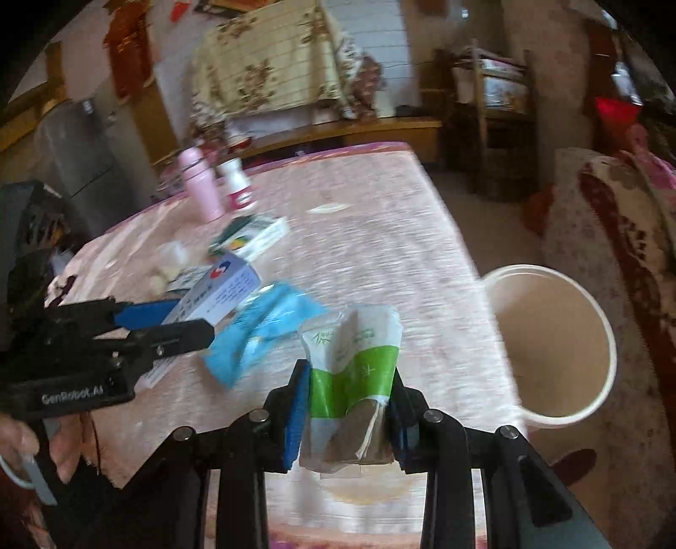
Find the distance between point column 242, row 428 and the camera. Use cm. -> 6.8 cm.
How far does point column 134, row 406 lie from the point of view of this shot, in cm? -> 20.2 cm.
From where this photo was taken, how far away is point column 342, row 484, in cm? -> 14.1 cm.
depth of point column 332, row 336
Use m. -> 0.120 m.
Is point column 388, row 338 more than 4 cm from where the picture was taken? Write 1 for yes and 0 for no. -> 1
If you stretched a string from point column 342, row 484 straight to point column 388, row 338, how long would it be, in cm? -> 11.7 cm.
